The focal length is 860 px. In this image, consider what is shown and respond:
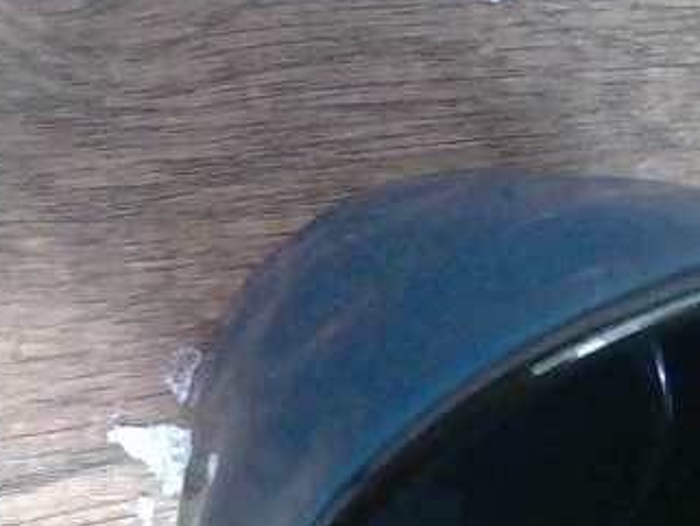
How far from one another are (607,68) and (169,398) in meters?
0.09

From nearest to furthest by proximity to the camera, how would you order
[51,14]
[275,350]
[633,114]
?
[275,350] → [51,14] → [633,114]

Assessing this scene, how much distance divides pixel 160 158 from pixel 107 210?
11 millimetres

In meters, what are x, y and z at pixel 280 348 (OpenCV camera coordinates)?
(-0.007, 0.008, 0.083)

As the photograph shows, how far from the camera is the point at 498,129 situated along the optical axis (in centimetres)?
13.7

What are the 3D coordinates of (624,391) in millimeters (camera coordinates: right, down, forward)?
(44, 21, 142)

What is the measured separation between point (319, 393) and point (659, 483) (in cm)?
10.0

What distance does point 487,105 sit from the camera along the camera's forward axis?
0.14 metres

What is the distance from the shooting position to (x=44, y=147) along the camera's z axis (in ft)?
0.40

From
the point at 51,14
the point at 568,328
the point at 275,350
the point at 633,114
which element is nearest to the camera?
the point at 568,328

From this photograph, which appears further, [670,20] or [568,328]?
[670,20]

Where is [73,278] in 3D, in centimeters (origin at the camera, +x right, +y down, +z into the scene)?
(-4.2, 0.2, 12.7)

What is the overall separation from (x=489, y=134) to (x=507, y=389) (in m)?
0.09

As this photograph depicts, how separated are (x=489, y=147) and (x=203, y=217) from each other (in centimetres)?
4.5

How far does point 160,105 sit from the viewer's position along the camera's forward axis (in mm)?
126

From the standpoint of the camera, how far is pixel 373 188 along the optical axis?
0.13 metres

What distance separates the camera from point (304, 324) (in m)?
0.08

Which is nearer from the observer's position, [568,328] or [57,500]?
[568,328]

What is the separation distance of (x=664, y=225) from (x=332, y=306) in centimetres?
2.9

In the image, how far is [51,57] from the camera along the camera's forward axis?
0.12m

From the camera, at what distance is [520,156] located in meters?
0.14

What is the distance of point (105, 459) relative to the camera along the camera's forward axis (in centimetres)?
13.4

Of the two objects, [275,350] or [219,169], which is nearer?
[275,350]
